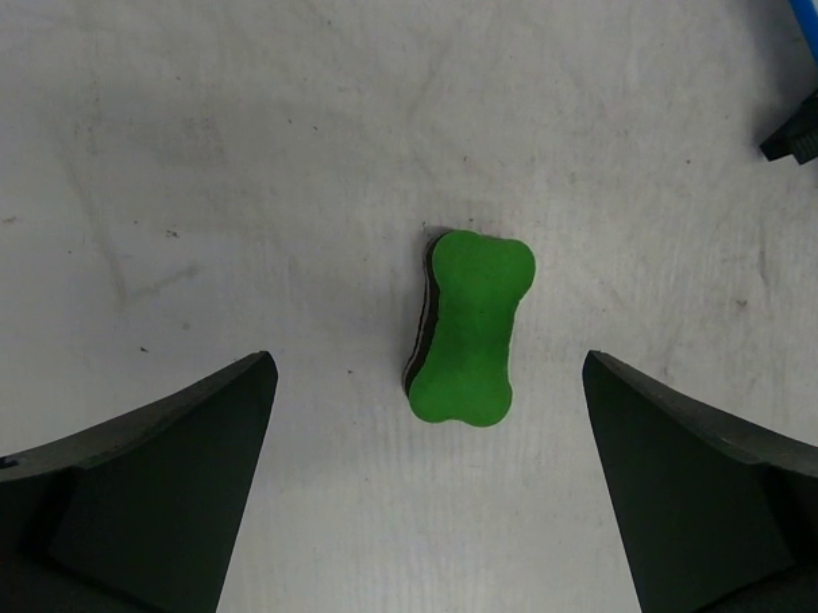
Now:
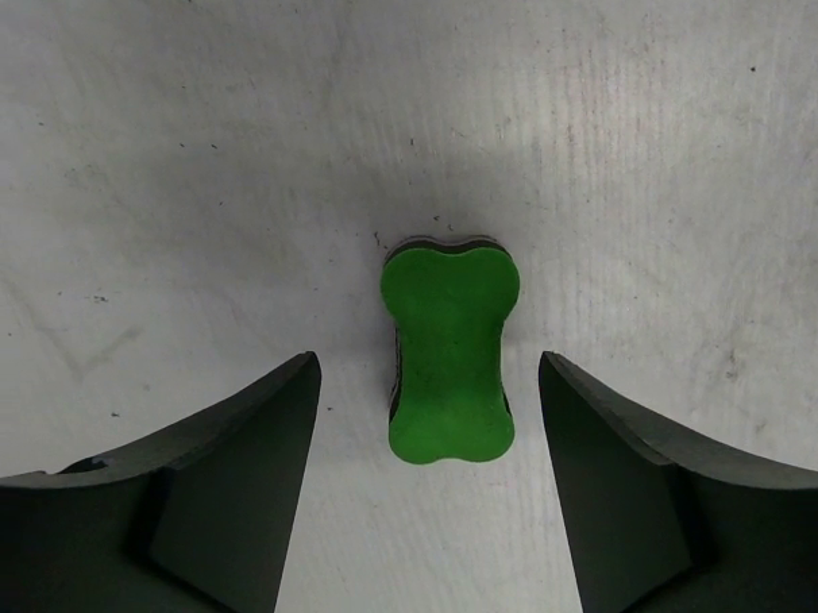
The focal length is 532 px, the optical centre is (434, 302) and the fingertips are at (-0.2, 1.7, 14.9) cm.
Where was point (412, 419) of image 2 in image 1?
[433, 377]
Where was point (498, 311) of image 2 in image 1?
[517, 291]
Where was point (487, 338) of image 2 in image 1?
[505, 312]
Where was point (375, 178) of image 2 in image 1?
[433, 180]
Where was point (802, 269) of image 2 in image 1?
[713, 308]
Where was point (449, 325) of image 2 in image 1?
[479, 296]
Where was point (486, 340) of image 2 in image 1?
[504, 314]
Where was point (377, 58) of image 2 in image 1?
[453, 95]
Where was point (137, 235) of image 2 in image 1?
[226, 185]
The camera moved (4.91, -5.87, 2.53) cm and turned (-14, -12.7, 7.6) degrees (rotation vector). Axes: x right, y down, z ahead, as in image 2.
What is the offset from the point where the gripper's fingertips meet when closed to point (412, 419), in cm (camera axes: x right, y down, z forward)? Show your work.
Same point in image 1: (433, 377)
Lens distortion: small
Without the rotation = (433, 377) rotated by (14, 12.7, -7.6) degrees = (554, 238)
Shift in y = 238 - 419 = -181 px
Pixels from centre = 238 - 302 = -64 px
Depth = (focal length * move down - pixels from centre * move ahead) / shift = (532 * (-5.87) - (-64) * 2.53) / (-181) = (-3122.84 - (-161.92)) / (-181) = -2960.92 / (-181) = 16.4 cm
Right of the camera = (x - centre x) * depth / focal length = (412 - 434) * 16.4 / 532 = -0.7 cm
Down from the camera = (y - centre y) * depth / focal length = (419 - 302) * 16.4 / 532 = 3.6 cm
From the fingertips = (right, down, depth) - fingertips = (-0.7, 3.6, 16.4) - (-0.2, 1.7, 14.9) = (-0.5, 1.9, 1.5) cm
Would the fingertips close on that exact spot? no
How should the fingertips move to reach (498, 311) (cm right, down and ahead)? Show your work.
Same point in image 1: (517, 291)
Lens distortion: small
Without the rotation = (517, 291) rotated by (14, 12.7, -7.6) degrees = (639, 132)
Shift in y = 132 - 311 = -179 px
Pixels from centre = 132 - 302 = -170 px
Depth = (focal length * move down - pixels from centre * move ahead) / shift = (532 * (-5.87) - (-170) * 2.53) / (-179) = (-3122.84 - (-430.1)) / (-179) = -2692.74 / (-179) = 15.0 cm
Right of the camera = (x - centre x) * depth / focal length = (498 - 434) * 15.0 / 532 = 1.8 cm
Down from the camera = (y - centre y) * depth / focal length = (311 - 302) * 15.0 / 532 = 0.3 cm
From the fingertips = (right, down, depth) - fingertips = (1.8, 0.3, 15.0) - (-0.2, 1.7, 14.9) = (2.0, -1.4, 0.1) cm
Would the fingertips close on that exact spot? maybe
